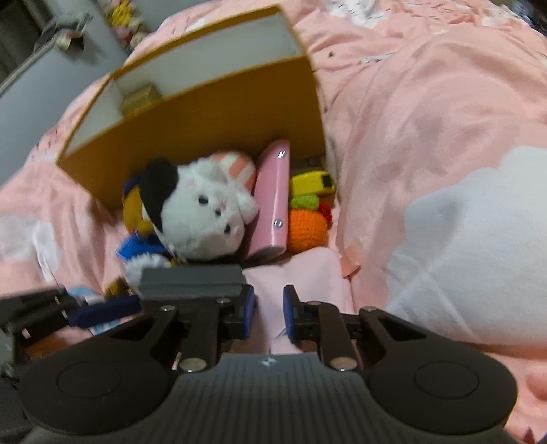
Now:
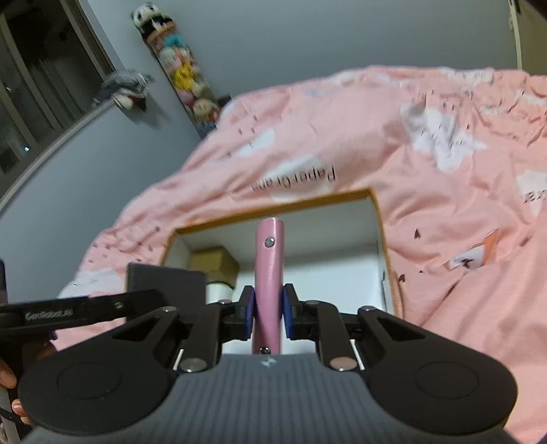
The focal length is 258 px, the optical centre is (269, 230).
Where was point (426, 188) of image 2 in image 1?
[339, 30]
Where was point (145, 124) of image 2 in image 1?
[83, 63]
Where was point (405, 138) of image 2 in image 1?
[321, 7]
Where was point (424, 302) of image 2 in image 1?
[340, 78]
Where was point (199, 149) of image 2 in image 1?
[135, 49]
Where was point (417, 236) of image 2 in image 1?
[332, 56]
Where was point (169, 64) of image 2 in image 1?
[107, 3]
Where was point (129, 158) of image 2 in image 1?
[68, 95]
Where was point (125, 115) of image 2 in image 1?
[63, 56]
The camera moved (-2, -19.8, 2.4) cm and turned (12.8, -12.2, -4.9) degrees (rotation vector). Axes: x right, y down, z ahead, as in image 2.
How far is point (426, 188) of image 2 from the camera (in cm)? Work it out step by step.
Match in image 1: (339, 30)
Lens distortion: too large to triangulate
Depth ≈ 35.6 cm
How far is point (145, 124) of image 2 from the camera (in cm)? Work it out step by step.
Match in image 1: (83, 63)
Lens distortion: too large to triangulate
Depth ≈ 155.4 cm
